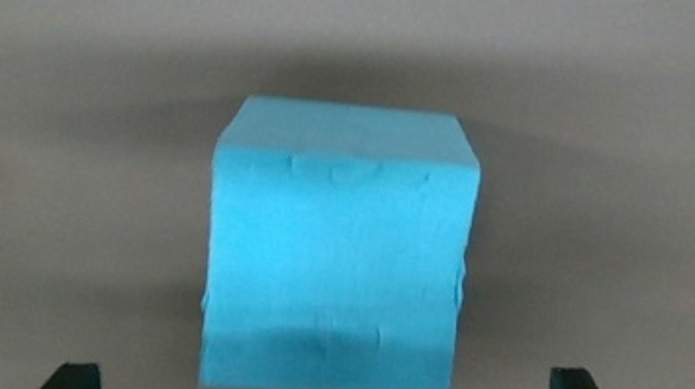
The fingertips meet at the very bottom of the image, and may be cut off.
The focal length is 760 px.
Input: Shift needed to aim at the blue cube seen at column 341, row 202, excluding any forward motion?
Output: Right 0.2 cm, up 3.8 cm
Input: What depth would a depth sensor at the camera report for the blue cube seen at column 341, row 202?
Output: 17.2 cm
